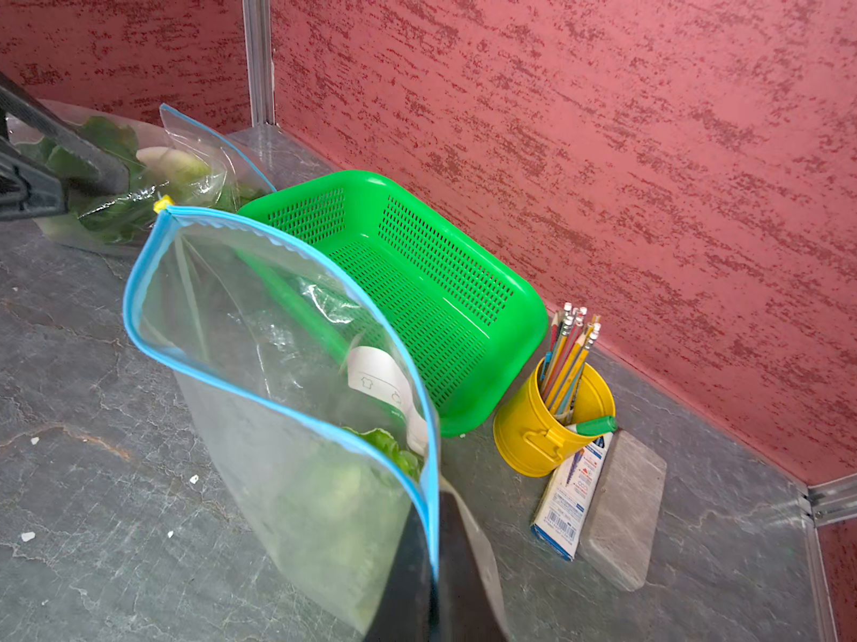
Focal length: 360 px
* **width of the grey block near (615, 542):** 0.079 m
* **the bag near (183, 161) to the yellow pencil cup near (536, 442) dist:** 0.483 m
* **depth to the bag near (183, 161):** 0.400 m
